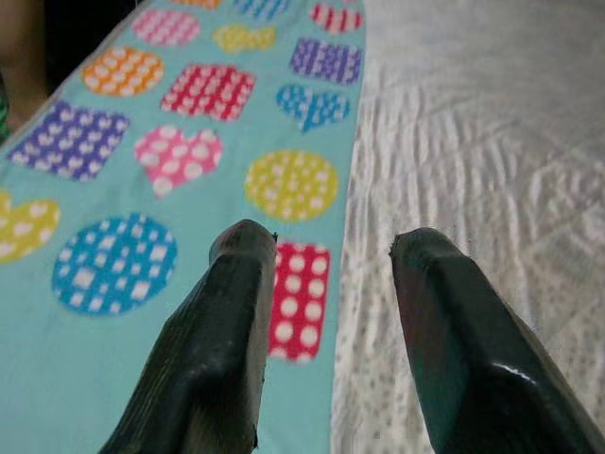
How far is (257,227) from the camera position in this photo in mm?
93

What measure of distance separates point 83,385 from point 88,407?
0.02 metres

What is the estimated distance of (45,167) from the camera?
50.4 cm

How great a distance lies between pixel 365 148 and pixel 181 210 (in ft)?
0.98

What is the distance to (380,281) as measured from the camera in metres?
0.47

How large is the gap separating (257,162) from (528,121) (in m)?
0.52

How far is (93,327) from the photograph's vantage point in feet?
1.28

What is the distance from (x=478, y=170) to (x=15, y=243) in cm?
64.6

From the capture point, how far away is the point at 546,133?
0.70 meters

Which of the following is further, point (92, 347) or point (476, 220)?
point (476, 220)

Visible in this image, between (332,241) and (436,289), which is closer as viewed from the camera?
(436,289)

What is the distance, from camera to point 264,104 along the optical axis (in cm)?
64.4

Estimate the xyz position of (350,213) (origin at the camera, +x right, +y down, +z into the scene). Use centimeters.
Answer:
(6.5, -1.3, 52.5)

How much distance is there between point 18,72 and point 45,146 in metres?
0.52

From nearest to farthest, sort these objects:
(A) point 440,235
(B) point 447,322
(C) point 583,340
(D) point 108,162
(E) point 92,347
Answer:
1. (B) point 447,322
2. (A) point 440,235
3. (E) point 92,347
4. (C) point 583,340
5. (D) point 108,162

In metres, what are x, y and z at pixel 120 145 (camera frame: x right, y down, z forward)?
(-0.263, -0.112, 0.550)

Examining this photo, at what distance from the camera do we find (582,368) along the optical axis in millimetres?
431

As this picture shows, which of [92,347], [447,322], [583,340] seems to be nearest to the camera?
[447,322]

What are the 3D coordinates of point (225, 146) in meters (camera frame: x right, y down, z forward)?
(-0.116, -0.115, 0.574)

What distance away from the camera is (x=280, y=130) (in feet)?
2.00

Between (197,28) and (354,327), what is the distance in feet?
2.16

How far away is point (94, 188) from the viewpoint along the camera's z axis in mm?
498

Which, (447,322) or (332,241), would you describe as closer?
(447,322)
